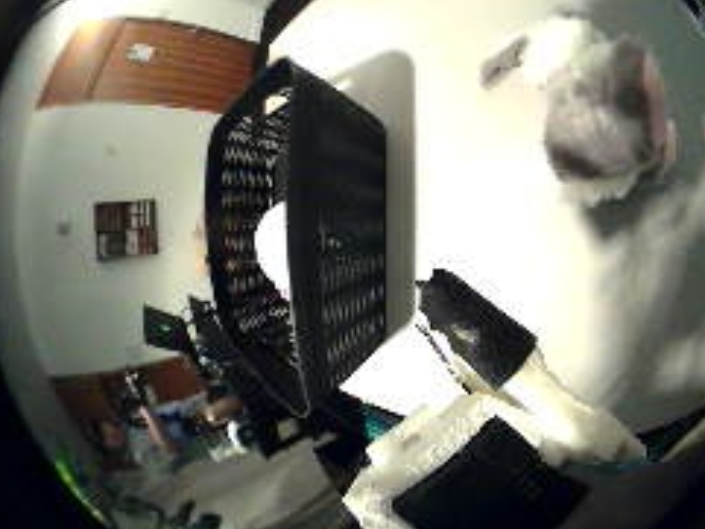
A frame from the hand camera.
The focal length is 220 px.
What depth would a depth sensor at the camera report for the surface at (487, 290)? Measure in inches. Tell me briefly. About 7.6 inches.
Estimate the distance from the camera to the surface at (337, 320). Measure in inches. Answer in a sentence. It's about 8.4 inches away.
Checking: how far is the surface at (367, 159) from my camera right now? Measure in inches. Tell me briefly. Approximately 8.4 inches.
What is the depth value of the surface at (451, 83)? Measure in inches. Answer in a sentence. The surface at (451, 83) sits about 6.4 inches away.
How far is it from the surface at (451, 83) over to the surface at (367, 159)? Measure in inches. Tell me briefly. About 4.9 inches, straight-line.
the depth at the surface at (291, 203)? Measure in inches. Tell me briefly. Maybe 5.9 inches.
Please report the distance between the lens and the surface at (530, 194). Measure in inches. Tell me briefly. About 5.8 inches.
